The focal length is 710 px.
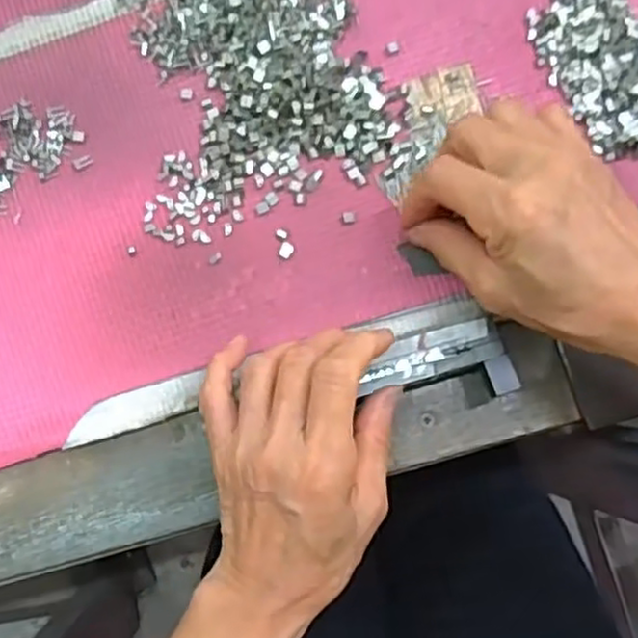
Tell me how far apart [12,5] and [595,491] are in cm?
80.9

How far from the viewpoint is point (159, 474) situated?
1.187ft

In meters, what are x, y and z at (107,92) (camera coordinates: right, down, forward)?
(-0.119, -0.124, 0.401)

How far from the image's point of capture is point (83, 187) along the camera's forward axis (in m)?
0.39

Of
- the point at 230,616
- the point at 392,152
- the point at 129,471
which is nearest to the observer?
the point at 230,616

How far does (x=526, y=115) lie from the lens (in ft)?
1.16

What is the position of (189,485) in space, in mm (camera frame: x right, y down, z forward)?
(-69, 89, 362)

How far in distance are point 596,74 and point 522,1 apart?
5.7cm

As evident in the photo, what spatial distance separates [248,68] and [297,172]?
61 millimetres

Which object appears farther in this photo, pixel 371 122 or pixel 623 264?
pixel 371 122

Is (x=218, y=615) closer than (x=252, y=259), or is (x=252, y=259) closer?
(x=218, y=615)

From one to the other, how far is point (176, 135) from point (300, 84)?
0.229ft

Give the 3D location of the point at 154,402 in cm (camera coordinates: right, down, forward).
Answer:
(-8.7, 4.4, 36.0)

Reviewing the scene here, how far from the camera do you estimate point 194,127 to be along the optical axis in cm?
39.7

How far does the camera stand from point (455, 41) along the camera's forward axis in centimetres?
41.9

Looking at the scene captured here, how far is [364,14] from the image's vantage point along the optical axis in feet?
1.38

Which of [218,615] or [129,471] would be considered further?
[129,471]

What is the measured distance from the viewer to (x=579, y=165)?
0.32 metres

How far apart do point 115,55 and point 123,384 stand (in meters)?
0.18

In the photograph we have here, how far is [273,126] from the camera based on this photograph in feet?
1.29

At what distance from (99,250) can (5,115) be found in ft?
0.32

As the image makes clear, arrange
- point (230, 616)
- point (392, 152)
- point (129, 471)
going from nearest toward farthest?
point (230, 616), point (129, 471), point (392, 152)

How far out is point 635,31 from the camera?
41.8 cm
